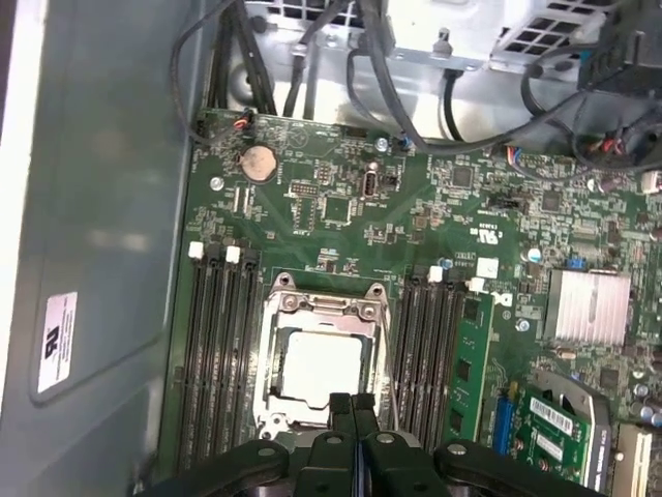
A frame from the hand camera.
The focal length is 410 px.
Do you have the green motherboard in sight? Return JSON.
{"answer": true}

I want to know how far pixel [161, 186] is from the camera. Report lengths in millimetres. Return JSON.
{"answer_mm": 208}

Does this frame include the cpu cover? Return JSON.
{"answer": true}

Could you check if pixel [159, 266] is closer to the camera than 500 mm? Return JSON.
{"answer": true}

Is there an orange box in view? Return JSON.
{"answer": false}

